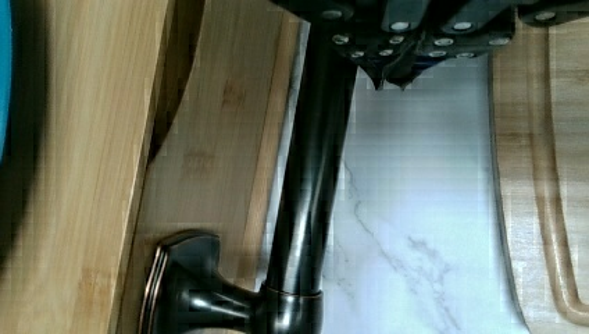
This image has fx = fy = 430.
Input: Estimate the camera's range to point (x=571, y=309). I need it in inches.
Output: 7.7 inches
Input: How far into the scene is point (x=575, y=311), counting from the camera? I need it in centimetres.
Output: 19.4 centimetres
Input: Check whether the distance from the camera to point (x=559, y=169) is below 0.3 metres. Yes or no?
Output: yes
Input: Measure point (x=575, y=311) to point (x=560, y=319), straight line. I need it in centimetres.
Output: 0.8 centimetres
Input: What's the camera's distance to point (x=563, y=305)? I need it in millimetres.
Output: 196 millimetres
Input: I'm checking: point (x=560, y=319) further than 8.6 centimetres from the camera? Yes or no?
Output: yes
